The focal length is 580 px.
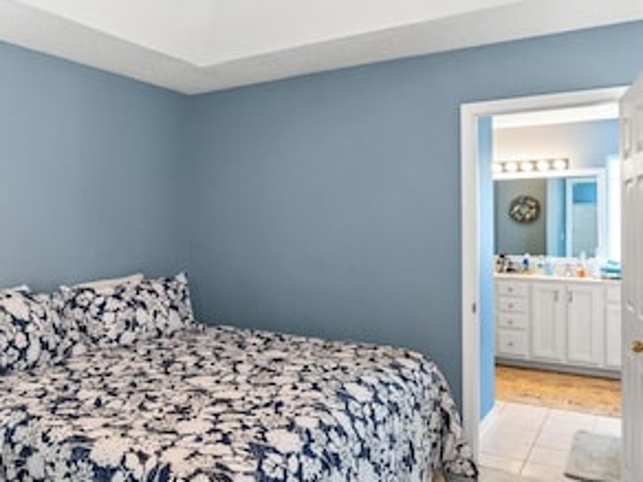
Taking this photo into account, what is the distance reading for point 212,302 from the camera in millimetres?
4285

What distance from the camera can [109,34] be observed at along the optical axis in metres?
2.93

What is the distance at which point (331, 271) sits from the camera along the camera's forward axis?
12.7 feet

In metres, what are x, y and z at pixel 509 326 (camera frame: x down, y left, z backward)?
(0.80, -1.70, -5.75)

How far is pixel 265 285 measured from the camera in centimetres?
408

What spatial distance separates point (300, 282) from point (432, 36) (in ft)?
5.68

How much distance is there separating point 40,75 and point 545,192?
484cm

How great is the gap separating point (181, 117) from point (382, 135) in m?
1.59

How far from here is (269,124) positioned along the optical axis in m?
4.04

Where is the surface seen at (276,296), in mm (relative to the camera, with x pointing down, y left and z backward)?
(381, 339, -4037)

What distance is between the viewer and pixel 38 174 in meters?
3.19

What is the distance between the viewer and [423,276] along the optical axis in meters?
3.58

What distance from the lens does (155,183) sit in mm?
4083

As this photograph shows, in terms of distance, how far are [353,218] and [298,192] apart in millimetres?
439

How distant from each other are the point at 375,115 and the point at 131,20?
1568mm

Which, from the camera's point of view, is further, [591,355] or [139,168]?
[591,355]

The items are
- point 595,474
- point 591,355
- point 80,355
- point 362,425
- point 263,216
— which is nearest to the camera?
point 362,425

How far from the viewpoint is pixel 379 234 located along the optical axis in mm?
3709

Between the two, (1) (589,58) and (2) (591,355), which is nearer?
(1) (589,58)

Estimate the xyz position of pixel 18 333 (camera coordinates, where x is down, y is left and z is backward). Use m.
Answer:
(0.44, 1.43, -2.57)

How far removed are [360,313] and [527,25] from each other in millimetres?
1865

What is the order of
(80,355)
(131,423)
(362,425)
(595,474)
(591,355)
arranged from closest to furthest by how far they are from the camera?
(131,423), (362,425), (80,355), (595,474), (591,355)

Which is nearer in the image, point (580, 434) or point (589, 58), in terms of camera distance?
point (589, 58)
